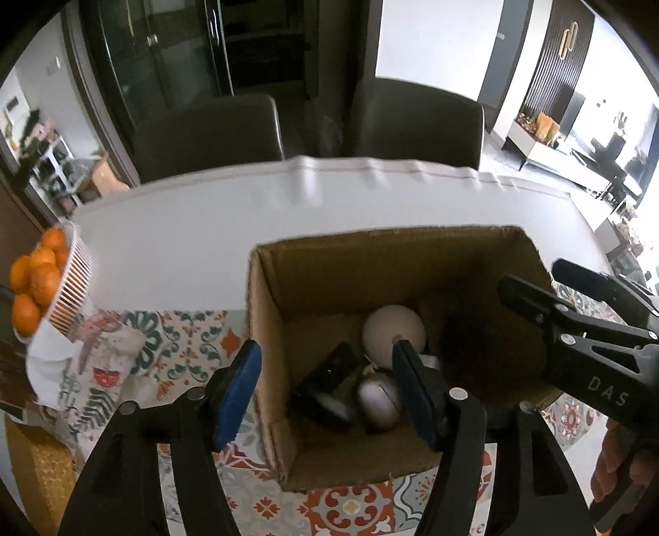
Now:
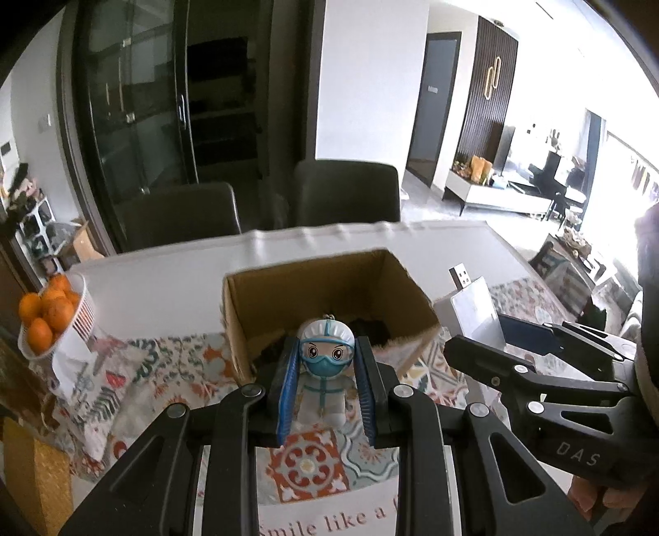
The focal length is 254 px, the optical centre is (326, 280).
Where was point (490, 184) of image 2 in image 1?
[554, 147]
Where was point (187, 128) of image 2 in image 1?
[221, 44]
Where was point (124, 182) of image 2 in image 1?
[148, 107]
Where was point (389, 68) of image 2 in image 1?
[465, 0]
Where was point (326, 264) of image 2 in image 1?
[440, 240]
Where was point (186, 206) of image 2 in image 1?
[211, 125]
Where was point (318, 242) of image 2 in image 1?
[389, 181]
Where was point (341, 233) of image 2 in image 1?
[419, 173]
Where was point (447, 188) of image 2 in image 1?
[509, 138]
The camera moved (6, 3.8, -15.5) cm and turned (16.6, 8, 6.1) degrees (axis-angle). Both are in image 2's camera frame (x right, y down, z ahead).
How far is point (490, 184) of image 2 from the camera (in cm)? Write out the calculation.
In image 1: (554, 147)
Lens distortion: too large to triangulate
Depth by eye ≈ 222.7 cm
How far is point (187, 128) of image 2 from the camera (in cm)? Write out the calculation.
In image 1: (221, 44)
Lens distortion: too large to triangulate
Depth by eye ≈ 106.7 cm
